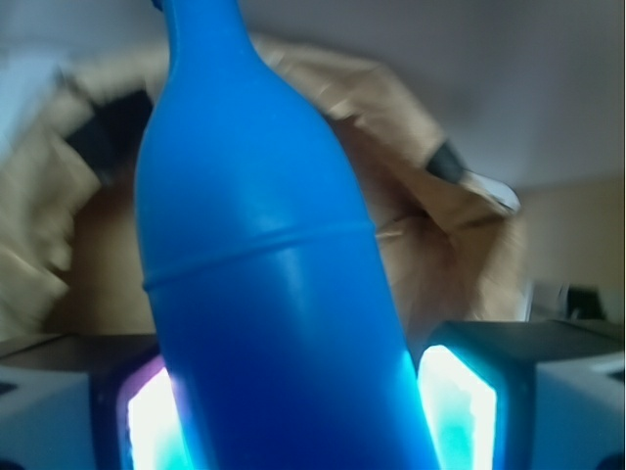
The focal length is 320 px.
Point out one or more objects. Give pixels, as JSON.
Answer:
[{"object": "blue bottle", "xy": [264, 284]}]

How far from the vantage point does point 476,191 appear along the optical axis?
0.13 metres

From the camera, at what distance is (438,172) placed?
13.4cm
